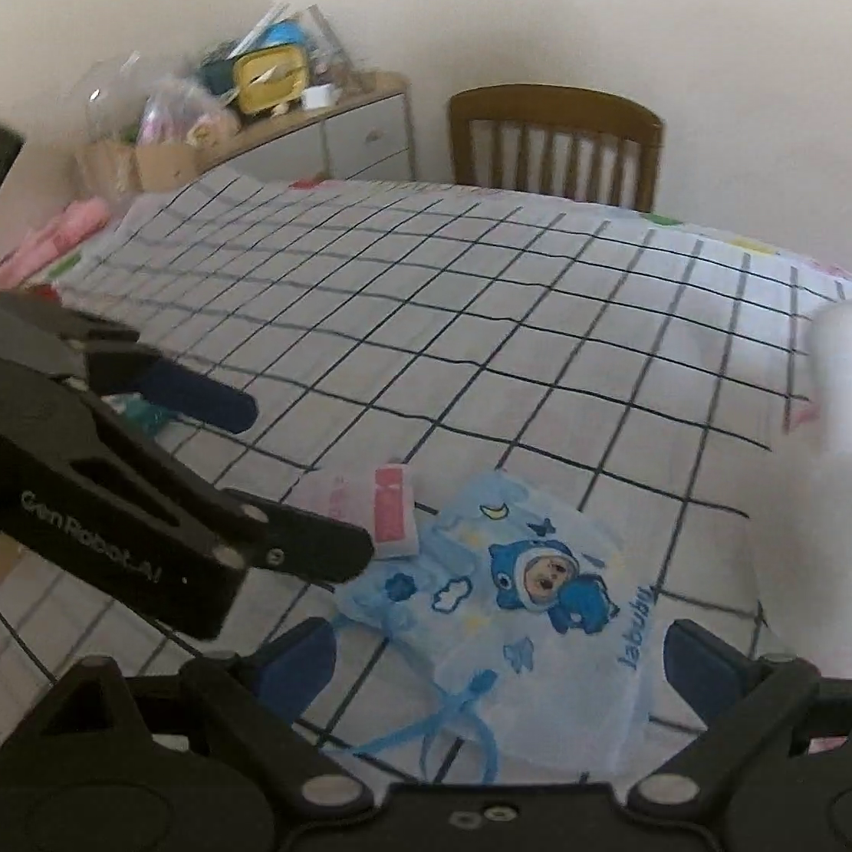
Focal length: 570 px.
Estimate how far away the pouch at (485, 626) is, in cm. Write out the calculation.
True span: about 9.5 cm
Endpoints: (366, 626), (649, 626)
Span in pixels = 649 - 366 = 283 px
Distance from the camera = focal length * true span / span in pixels = 570 * 9.5 / 283 = 19.1 cm
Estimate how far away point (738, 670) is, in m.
0.097
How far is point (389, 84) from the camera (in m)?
0.957
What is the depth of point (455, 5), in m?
0.824
